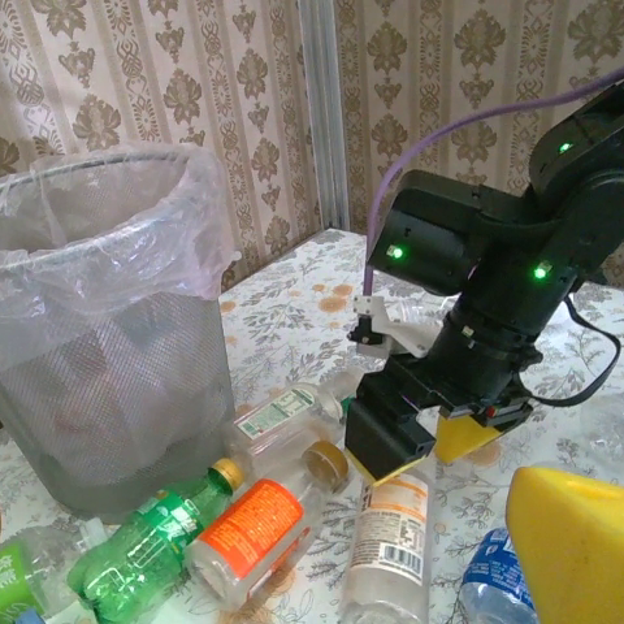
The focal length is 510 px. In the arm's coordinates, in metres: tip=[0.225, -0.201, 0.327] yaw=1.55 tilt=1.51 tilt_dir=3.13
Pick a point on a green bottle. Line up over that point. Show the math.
Green bottle: at (125, 577)
Going straight down, the gripper lands: below the image
Offset right in the image ~ -0.142 m
Offset up in the image ~ 0.167 m
Image right, in the arm's axes = (cos(yaw), sin(yaw)) = (cos(1.55), sin(1.55)) = (0.021, 1.000)
Image up, in the arm's axes = (-sin(yaw), cos(yaw)) = (-1.000, 0.021)
Move = offset right * image right + offset up * image up = -0.142 * (0.021, 1.000) + 0.167 * (-1.000, 0.021) = (-0.170, -0.138) m
New position = tip + move = (0.225, -0.201) + (-0.170, -0.138) = (0.055, -0.339) m
Length of the move = sqrt((-0.170)**2 + (-0.138)**2) = 0.219 m
Lined up before the move (within 0.02 m)? 0.219 >= 0.02, so no
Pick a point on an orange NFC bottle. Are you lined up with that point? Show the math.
Orange NFC bottle: at (269, 527)
Going straight down, the gripper lands: below the image
Offset right in the image ~ -0.029 m
Offset up in the image ~ 0.187 m
Image right, in the arm's axes = (cos(yaw), sin(yaw)) = (cos(1.55), sin(1.55)) = (0.021, 1.000)
Image up, in the arm's axes = (-sin(yaw), cos(yaw)) = (-1.000, 0.021)
Move = offset right * image right + offset up * image up = -0.029 * (0.021, 1.000) + 0.187 * (-1.000, 0.021) = (-0.188, -0.025) m
New position = tip + move = (0.225, -0.201) + (-0.188, -0.025) = (0.037, -0.226) m
Length of the move = sqrt((-0.188)**2 + (-0.025)**2) = 0.190 m
Lined up (within 0.02 m)? 0.190 >= 0.02, so no
